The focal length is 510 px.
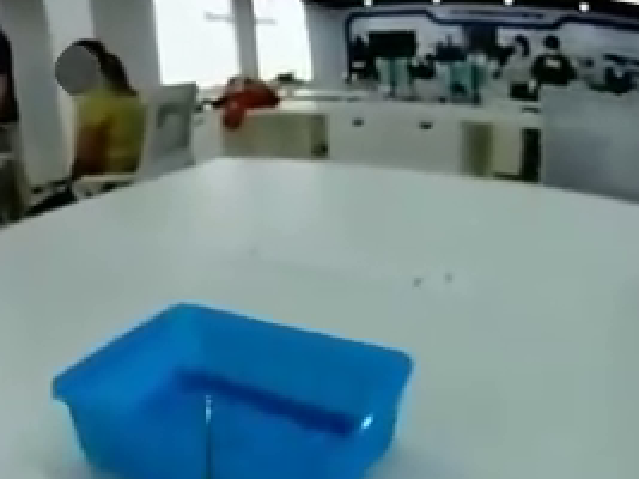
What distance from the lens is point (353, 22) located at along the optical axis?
5.524m

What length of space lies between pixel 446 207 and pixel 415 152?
199.6cm

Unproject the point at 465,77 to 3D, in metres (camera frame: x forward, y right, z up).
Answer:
(5.083, 1.612, 1.706)

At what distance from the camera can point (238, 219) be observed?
72.0cm

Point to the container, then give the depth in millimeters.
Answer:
(233,403), 307 millimeters

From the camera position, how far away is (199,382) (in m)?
0.326

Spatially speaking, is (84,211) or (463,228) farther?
(84,211)

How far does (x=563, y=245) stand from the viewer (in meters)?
0.610

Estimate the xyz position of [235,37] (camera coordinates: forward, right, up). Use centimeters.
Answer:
(548.5, -86.7, 234.8)

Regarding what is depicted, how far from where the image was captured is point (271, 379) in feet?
1.026

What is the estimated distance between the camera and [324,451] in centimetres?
27.0

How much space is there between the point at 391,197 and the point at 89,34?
382.2 centimetres

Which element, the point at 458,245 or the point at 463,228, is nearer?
the point at 458,245

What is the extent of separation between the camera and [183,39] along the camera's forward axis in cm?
511.1

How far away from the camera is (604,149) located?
4.652 feet

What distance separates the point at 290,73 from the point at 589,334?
5678 millimetres

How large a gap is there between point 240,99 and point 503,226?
282.1 centimetres

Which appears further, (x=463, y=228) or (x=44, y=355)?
(x=463, y=228)

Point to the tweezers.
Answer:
(209, 475)
